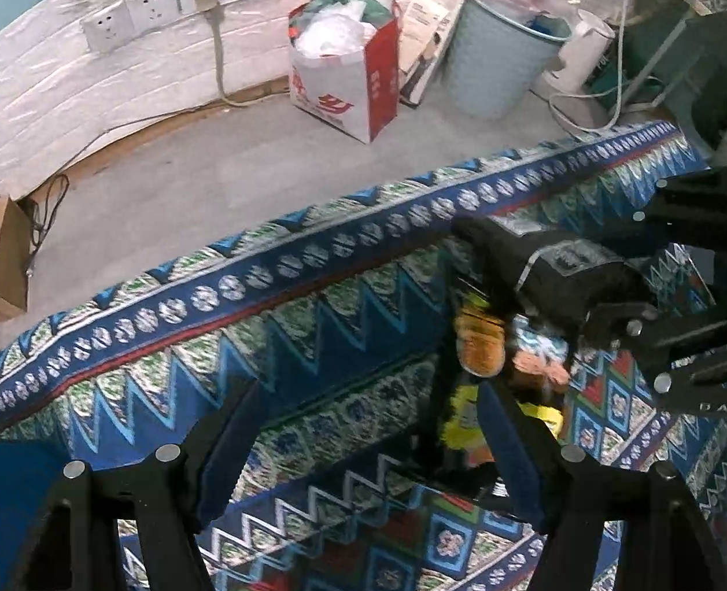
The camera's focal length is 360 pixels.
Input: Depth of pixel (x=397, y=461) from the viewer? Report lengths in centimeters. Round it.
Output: 15 cm
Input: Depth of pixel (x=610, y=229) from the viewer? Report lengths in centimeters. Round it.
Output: 14 cm
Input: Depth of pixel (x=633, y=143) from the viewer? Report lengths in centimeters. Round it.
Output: 20 cm
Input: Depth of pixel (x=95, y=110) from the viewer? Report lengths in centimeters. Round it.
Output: 46 cm
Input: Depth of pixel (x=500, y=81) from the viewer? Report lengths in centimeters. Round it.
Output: 60 cm
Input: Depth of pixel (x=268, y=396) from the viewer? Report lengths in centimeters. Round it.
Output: 14 cm
